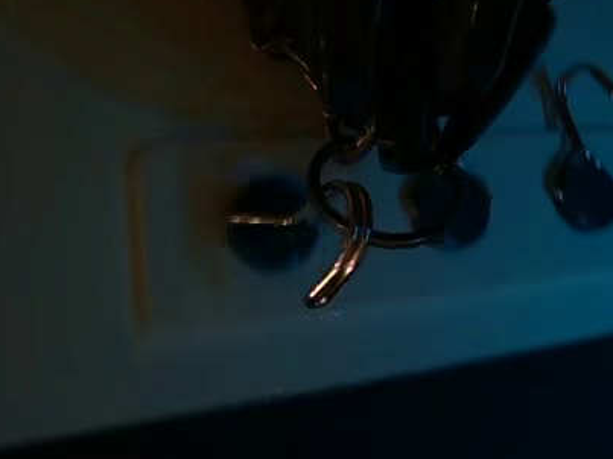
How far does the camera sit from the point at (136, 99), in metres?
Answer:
0.115
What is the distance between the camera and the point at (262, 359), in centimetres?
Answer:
11.9
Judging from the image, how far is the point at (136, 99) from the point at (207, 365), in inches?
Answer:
2.0
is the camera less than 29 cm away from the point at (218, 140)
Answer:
yes
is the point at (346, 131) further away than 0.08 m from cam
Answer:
yes
